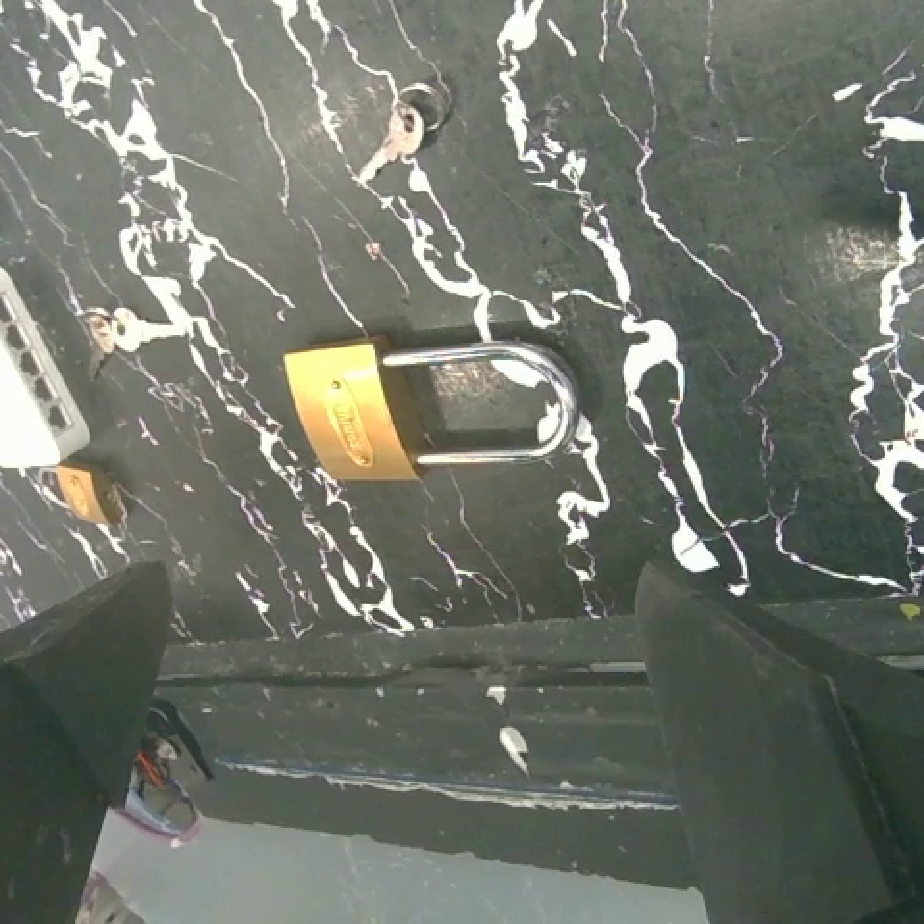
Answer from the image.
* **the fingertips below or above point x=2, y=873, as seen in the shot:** above
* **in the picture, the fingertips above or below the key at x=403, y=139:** below
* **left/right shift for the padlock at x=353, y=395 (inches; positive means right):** -0.5
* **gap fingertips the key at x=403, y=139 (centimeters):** 16.8
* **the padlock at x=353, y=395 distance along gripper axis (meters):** 0.139
